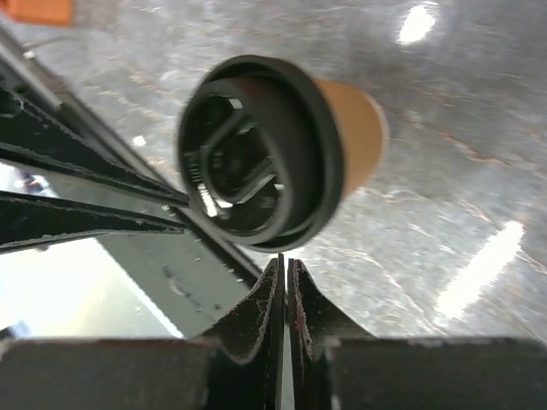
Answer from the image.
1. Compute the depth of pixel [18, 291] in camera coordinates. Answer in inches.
26.1 inches or so.
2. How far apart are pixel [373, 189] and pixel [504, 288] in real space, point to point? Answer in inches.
My estimate is 3.7 inches.
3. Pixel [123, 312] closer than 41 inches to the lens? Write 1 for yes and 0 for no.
1
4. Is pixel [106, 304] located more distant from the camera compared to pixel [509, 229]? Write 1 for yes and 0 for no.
1
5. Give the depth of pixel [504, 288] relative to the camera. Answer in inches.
Approximately 8.4 inches.
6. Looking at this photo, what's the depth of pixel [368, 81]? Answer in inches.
Pixel [368, 81] sits about 9.1 inches away.
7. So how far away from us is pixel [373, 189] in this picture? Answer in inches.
Roughly 9.7 inches.
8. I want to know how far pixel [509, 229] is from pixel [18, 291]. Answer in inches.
Roughly 28.6 inches.
